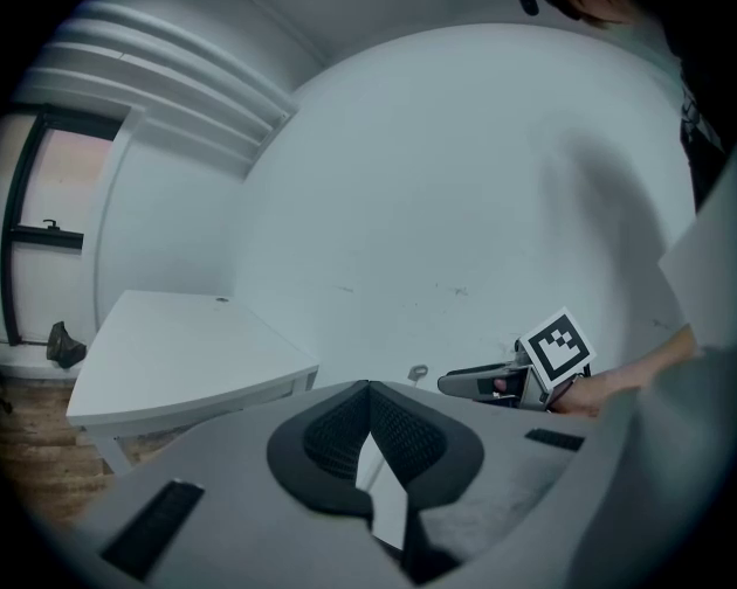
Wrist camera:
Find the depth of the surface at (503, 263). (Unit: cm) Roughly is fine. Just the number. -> 29
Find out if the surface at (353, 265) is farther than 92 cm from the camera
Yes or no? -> No.
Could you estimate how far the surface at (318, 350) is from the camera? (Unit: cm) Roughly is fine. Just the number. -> 52
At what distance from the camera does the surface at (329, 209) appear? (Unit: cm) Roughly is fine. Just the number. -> 54
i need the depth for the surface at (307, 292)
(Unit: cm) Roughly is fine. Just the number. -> 56
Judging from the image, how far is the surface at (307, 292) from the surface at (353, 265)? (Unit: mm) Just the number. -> 199
